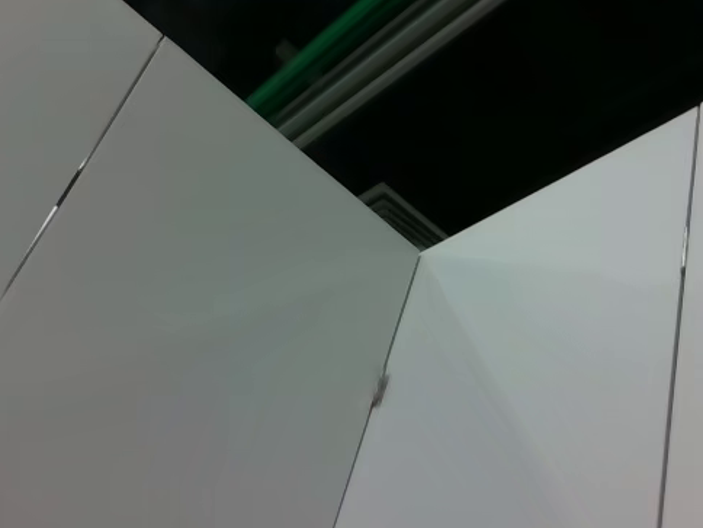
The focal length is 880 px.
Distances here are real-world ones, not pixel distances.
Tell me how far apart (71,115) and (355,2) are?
1.694 metres

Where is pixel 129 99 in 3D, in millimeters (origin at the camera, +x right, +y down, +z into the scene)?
(-212, -157, 842)

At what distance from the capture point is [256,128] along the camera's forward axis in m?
0.931

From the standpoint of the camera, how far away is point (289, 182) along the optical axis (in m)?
0.940

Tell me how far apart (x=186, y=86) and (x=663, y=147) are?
465 millimetres

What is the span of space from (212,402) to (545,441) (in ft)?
0.982

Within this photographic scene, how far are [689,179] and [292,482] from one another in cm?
45.1

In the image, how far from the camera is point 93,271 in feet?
2.519

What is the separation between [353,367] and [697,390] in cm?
38.4

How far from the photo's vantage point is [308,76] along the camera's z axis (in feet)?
7.957

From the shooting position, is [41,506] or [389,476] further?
[389,476]

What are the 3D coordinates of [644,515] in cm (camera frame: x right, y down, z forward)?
(19.5, 16.8, 59.4)

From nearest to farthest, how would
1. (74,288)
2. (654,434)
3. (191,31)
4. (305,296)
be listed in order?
(654,434) < (74,288) < (305,296) < (191,31)

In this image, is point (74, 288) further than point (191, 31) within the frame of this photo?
No

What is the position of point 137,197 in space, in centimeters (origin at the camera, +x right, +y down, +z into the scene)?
(-19.9, -6.2, 81.4)

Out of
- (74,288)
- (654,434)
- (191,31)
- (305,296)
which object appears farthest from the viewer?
(191,31)

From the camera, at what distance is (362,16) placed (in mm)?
2267

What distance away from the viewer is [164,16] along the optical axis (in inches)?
97.41

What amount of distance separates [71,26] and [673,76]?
1866mm

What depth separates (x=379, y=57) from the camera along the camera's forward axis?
7.325 ft

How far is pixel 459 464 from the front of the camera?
771 millimetres

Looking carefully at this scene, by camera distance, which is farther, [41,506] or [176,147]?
[176,147]

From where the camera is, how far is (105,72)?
0.831m
